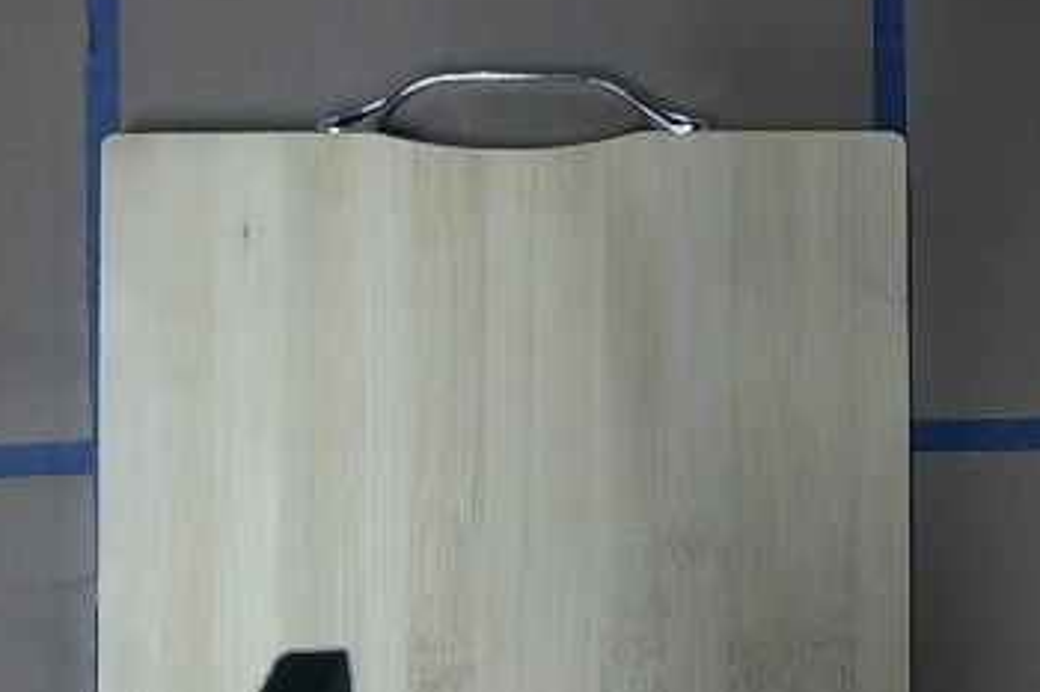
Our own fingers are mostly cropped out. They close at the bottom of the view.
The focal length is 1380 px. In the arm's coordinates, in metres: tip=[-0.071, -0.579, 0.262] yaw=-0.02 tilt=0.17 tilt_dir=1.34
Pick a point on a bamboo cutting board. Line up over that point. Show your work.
Bamboo cutting board: pixel (533, 429)
Where the gripper would land: (677, 428)
Error right in the picture: about -0.043 m
Error up in the picture: about 0.001 m
Picture right, in the arm's axes = (cos(yaw), sin(yaw)) = (cos(-0.02), sin(-0.02)) = (1.000, -0.020)
Picture up, in the arm's axes = (-sin(yaw), cos(yaw)) = (0.020, 1.000)
Move = error right * picture right + error up * picture up = -0.043 * (1.000, -0.020) + 0.001 * (0.020, 1.000) = (-0.043, 0.002) m
Goal = tip + move = (-0.071, -0.579) + (-0.043, 0.002) = (-0.114, -0.577) m
Length of the move = sqrt((-0.043)^2 + 0.002^2) = 0.043 m
Lined up to begin with (within 0.02 m)? 0.043 >= 0.02, so no
